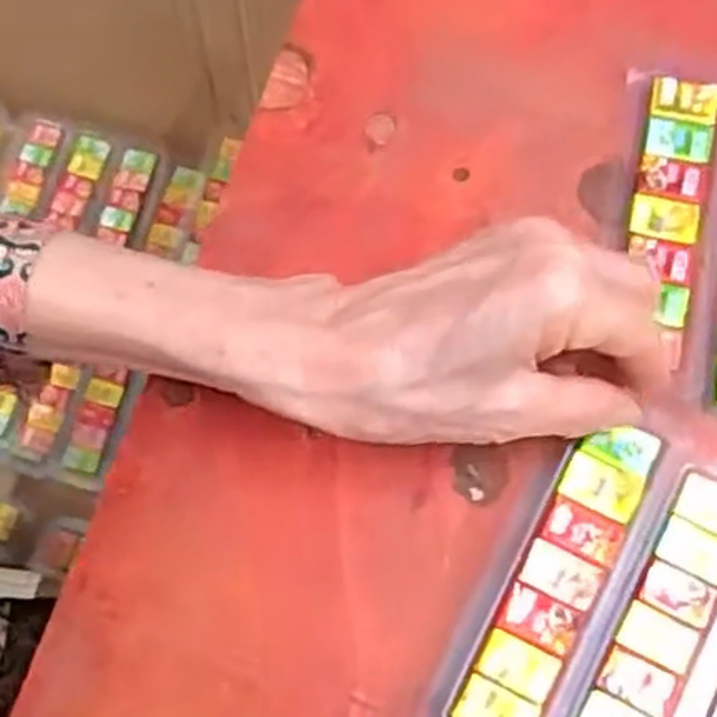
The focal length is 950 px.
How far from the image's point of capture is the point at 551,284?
27.3 cm

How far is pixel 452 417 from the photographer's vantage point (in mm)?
285

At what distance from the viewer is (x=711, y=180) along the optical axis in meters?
0.38

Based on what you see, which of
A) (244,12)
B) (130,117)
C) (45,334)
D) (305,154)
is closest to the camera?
(45,334)

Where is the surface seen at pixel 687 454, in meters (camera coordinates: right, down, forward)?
(0.117, 0.035, 0.342)

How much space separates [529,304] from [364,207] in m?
0.13

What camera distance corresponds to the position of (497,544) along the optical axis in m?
0.34

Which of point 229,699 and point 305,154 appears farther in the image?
point 305,154

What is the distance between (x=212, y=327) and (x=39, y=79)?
55.5 centimetres

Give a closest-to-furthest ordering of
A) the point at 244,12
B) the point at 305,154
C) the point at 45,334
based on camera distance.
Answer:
1. the point at 45,334
2. the point at 305,154
3. the point at 244,12

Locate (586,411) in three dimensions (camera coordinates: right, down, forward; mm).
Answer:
(72, 18, 306)

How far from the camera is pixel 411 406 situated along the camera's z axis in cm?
28.2

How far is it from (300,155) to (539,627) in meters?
0.21

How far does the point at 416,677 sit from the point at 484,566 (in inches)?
1.84

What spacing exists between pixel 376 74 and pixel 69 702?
0.27m

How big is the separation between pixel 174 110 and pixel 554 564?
532 millimetres

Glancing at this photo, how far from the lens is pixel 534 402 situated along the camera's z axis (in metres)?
0.29

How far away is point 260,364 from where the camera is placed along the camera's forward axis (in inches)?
11.37

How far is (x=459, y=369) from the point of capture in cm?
27.8

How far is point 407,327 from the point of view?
0.926 feet

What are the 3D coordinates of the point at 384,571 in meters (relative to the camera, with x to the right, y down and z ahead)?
(0.009, 0.077, 0.332)

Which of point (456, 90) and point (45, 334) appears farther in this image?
point (456, 90)
